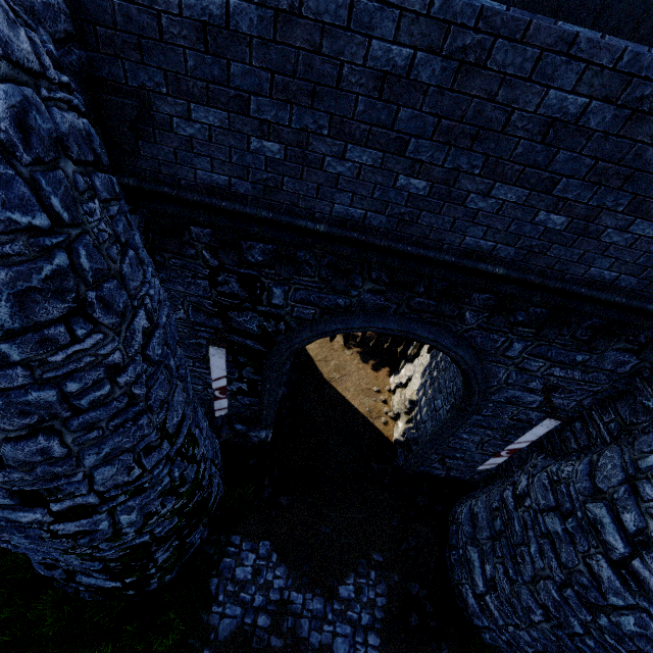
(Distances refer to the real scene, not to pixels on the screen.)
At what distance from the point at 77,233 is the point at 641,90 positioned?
5569mm

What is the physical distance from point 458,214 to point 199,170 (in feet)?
11.4

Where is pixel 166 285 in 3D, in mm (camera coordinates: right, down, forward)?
(-3179, -823, 6500)

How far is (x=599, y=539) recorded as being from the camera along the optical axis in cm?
607

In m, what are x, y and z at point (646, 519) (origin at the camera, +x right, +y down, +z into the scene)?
(5.45, 3.29, 5.56)

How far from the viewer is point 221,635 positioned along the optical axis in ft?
25.1

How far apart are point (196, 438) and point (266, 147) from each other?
18.0 feet

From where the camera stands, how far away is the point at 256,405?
9.41 m

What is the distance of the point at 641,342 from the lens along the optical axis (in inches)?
241

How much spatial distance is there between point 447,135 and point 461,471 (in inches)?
414

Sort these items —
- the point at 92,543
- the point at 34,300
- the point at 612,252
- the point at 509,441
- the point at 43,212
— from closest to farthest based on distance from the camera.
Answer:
the point at 43,212 → the point at 34,300 → the point at 612,252 → the point at 92,543 → the point at 509,441

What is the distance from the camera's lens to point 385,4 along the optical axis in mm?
3035

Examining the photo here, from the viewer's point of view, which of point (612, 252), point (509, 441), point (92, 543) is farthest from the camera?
point (509, 441)

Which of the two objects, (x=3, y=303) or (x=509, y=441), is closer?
(x=3, y=303)

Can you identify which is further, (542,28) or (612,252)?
(612,252)

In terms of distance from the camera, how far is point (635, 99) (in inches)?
130

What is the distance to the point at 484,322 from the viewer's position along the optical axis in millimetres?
6238

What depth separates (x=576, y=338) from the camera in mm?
6242

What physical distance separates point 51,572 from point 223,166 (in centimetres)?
951

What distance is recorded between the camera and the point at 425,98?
350 cm

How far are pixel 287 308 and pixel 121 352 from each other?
3.21 metres

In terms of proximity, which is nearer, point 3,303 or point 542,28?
point 3,303

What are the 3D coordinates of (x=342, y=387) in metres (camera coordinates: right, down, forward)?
(0.66, 2.52, 13.54)
